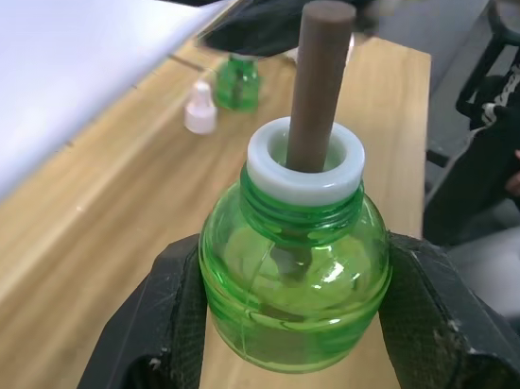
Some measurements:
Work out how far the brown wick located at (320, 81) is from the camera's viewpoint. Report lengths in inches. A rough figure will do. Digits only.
2

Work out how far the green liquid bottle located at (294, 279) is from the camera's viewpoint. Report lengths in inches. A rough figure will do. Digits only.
3

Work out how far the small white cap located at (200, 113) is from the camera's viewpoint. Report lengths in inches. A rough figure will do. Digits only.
13

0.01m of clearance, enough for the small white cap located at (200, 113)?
No.

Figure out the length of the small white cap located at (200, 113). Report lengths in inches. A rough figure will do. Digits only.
2

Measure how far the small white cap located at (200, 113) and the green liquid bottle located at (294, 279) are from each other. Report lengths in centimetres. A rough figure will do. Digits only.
27

